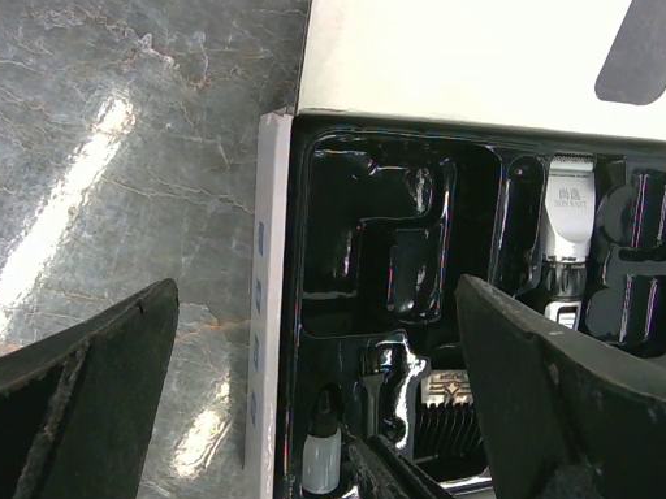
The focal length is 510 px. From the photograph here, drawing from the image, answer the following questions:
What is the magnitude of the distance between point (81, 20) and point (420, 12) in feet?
0.512

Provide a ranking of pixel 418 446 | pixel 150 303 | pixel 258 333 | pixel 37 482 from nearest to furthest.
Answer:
pixel 37 482
pixel 150 303
pixel 258 333
pixel 418 446

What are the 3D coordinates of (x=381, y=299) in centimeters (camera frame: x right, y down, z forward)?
(2.7, 2.8, 28.9)

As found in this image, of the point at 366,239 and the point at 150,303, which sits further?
the point at 366,239

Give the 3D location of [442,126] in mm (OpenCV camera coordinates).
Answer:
(53, -60, 246)

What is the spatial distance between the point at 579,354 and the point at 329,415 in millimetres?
180

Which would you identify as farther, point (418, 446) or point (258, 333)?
point (418, 446)

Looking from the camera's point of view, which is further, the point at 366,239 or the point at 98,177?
the point at 366,239

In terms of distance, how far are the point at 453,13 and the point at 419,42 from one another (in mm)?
17

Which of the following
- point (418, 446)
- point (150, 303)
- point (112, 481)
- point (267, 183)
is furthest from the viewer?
point (418, 446)

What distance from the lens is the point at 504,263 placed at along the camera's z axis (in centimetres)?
27.7

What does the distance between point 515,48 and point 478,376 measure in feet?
0.503

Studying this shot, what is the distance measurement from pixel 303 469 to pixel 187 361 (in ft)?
0.275

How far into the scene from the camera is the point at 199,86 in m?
0.251

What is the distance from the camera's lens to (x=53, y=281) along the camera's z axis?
250 mm

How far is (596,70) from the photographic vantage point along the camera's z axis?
0.773 feet

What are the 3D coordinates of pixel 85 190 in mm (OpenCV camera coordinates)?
(-121, -29, 245)

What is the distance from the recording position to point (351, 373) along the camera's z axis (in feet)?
0.825

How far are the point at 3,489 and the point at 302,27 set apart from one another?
9.61 inches

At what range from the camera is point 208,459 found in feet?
0.967

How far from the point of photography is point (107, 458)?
0.102 m

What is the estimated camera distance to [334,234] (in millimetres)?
279

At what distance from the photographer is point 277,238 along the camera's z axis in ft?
0.716
